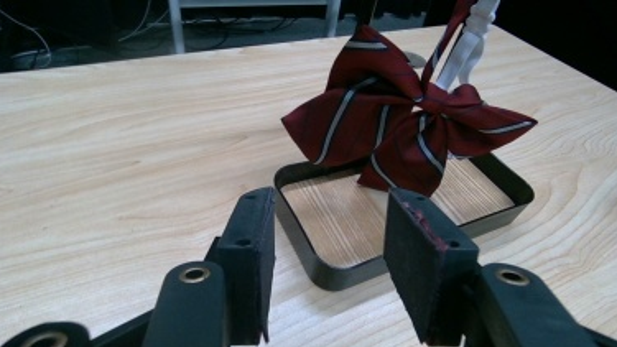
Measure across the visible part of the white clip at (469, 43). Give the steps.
Real size ≈ 1.7 cm
Opposite edges: (459, 39), (483, 50)
Apparent size = √((483 − 459)² + (50 − 39)²) = 26 px
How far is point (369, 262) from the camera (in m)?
0.225
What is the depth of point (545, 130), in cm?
40.9
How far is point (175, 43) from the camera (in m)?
1.520
